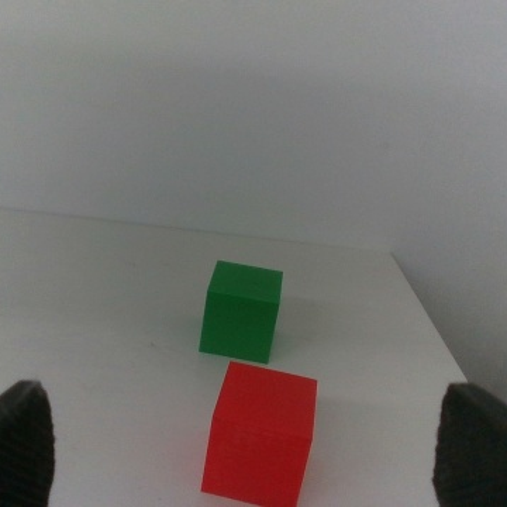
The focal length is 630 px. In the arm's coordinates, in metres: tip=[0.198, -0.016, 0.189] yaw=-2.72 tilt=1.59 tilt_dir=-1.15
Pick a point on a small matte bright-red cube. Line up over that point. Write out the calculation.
Small matte bright-red cube: at (258, 435)
Where the gripper would land: below the image
Gap right in the image ≈ 0.025 m
Gap up in the image ≈ 0.163 m
Image right, in the arm's axes = (cos(yaw), sin(yaw)) = (cos(-2.72), sin(-2.72)) = (-0.912, -0.409)
Image up, in the arm's axes = (-sin(yaw), cos(yaw)) = (0.409, -0.912)
Move = gap right × image right + gap up × image up = 0.025 × (-0.912, -0.409) + 0.163 × (0.409, -0.912) = (0.044, -0.159) m
New position = tip + move = (0.198, -0.016) + (0.044, -0.159) = (0.242, -0.175) m
Distance to move = √(0.044² + (-0.159)²) = 0.165 m
Lined up already (within 0.02 m)? 0.165 ≥ 0.02, so no
